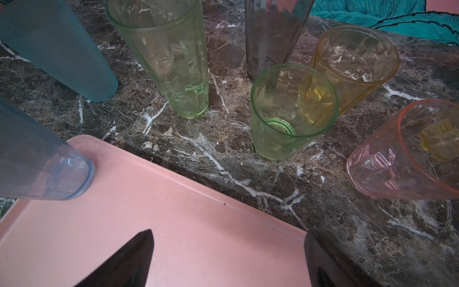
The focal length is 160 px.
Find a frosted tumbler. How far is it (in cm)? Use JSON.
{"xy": [42, 29], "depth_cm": 17.5}
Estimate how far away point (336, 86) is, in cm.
17.4
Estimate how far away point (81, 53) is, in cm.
21.4
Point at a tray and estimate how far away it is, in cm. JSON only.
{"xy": [222, 244], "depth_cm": 19.1}
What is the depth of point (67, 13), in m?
0.19
